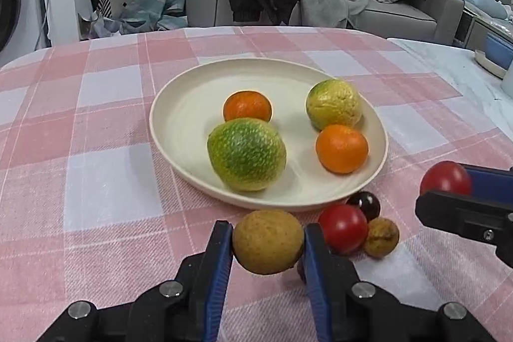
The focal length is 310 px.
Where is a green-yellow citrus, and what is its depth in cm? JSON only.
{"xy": [246, 154], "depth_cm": 18.3}
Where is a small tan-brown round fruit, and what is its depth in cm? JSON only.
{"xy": [268, 241], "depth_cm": 10.5}
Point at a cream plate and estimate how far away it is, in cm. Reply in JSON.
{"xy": [180, 103], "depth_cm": 26.4}
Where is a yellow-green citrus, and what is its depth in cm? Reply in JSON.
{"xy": [333, 104], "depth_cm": 24.2}
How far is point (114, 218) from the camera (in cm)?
18.0
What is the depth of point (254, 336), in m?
0.139
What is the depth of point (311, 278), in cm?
9.4
